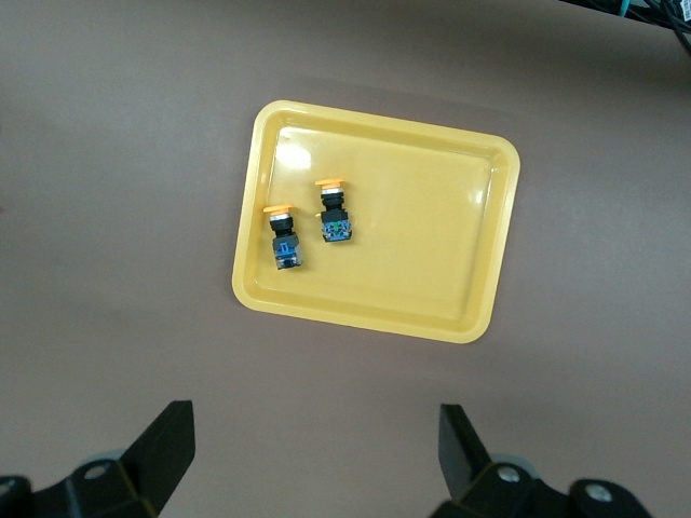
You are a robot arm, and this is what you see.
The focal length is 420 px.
<question>Quick check: the yellow tray wider than 20 cm? Write 1 for yes and 0 for no.</question>
<answer>1</answer>
<question>How far back from the lens is the yellow tray? Roughly is fine. Tell me briefly.</question>
<answer>55 cm or so.</answer>
